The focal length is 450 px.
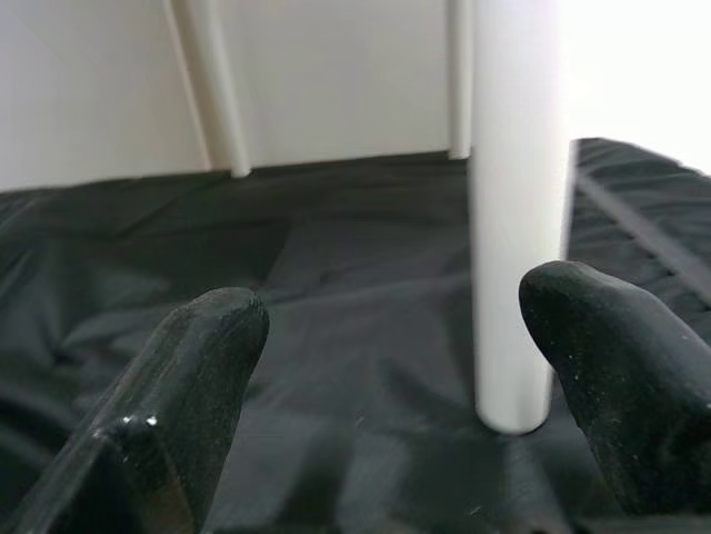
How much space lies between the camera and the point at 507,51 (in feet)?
0.43

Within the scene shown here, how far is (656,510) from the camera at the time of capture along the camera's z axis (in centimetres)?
6.2

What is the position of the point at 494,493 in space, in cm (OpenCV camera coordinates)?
(4.1, 7.0, 13.4)

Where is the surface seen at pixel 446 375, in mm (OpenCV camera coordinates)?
(35, 46, 177)

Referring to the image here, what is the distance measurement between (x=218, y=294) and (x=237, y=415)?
0.02 meters

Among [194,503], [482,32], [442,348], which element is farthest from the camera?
[442,348]

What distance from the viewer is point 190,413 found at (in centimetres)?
6.5

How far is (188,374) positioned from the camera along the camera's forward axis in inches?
2.59

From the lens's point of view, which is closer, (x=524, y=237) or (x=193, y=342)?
(x=193, y=342)

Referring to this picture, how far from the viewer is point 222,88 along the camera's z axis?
2.206 feet

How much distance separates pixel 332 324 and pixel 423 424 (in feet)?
0.24

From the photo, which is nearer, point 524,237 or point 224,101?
point 524,237

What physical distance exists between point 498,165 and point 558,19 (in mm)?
42

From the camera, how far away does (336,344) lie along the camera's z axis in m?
0.20

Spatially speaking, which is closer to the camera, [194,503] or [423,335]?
[194,503]

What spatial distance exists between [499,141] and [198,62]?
66.1cm

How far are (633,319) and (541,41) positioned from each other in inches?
3.57

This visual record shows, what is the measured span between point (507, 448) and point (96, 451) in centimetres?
12.8

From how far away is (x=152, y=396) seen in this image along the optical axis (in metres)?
0.06

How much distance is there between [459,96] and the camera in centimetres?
59.0

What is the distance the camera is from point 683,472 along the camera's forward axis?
0.192ft

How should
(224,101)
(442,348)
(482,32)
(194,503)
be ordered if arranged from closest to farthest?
(194,503)
(482,32)
(442,348)
(224,101)

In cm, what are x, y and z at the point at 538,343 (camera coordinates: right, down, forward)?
(3.9, 1.9, 9.8)
